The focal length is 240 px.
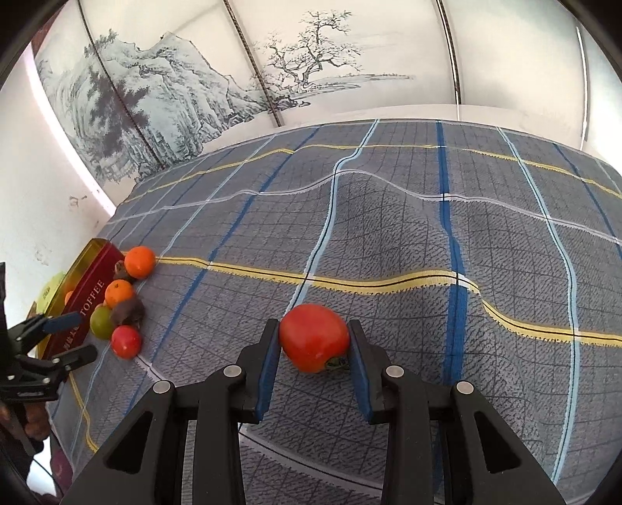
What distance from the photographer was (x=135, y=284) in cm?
23.9

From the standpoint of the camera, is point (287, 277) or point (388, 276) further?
point (287, 277)

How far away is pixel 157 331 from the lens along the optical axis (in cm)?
17.5

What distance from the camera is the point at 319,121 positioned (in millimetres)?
418

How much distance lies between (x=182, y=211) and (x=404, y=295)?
0.339 metres

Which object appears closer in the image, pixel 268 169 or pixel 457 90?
pixel 268 169

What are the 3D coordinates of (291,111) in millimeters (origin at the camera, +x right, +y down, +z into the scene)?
(-56, -419, 564)

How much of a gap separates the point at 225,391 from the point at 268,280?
4.56 inches

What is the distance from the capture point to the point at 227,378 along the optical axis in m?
0.069

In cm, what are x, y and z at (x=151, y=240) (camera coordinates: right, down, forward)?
(-24.3, -3.5, 30.3)

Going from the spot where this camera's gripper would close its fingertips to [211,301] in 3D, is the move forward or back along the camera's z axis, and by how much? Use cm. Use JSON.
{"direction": "forward", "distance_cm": 5.0}

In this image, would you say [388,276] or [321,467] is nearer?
[321,467]

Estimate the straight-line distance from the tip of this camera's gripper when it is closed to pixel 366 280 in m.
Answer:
0.044

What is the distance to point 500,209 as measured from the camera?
0.147 meters

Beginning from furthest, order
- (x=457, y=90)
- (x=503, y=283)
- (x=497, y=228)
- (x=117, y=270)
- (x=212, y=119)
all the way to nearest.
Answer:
(x=212, y=119), (x=457, y=90), (x=117, y=270), (x=497, y=228), (x=503, y=283)

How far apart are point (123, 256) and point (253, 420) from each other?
352mm

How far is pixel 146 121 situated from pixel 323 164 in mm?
766

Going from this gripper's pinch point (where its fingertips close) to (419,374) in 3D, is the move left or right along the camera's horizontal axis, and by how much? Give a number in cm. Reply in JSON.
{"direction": "right", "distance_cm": 4.7}

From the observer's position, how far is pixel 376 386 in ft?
0.226

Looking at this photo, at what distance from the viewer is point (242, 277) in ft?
0.611

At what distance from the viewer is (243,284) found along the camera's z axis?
0.180 meters

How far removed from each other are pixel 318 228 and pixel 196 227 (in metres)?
0.168

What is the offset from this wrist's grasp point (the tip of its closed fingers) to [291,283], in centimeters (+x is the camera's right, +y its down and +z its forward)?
(-1.5, -2.2, 3.8)

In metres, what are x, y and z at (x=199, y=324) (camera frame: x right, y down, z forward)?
(-0.087, 0.047, 0.166)

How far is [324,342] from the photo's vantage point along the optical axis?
0.319 feet

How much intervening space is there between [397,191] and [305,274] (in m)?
0.092

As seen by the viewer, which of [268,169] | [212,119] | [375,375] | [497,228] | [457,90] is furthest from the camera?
[212,119]
